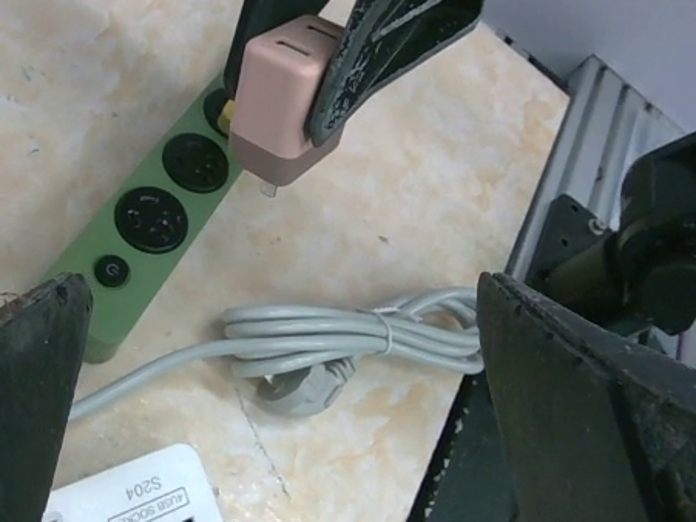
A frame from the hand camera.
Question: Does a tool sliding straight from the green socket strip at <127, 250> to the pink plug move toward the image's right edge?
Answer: Yes

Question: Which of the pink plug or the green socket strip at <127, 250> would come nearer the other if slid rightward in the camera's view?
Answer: The green socket strip

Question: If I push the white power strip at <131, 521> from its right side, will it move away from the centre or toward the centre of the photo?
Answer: Away from the centre

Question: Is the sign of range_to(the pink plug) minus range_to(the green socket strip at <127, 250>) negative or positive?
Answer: Negative

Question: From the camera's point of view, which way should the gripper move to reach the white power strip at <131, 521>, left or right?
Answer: Left

